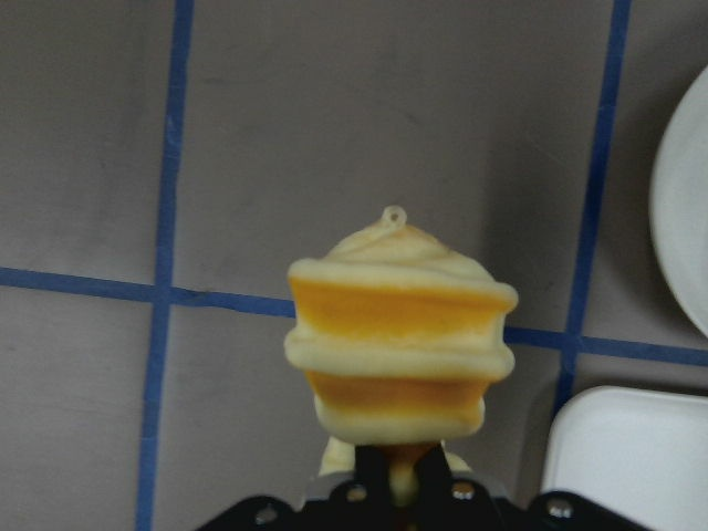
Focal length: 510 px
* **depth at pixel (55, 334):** 29.2 cm
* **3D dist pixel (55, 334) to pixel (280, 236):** 14.0 cm
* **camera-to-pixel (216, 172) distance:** 28.6 cm
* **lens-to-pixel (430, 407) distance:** 13.8 cm
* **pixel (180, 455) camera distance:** 30.2 cm
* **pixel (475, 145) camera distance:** 29.0 cm
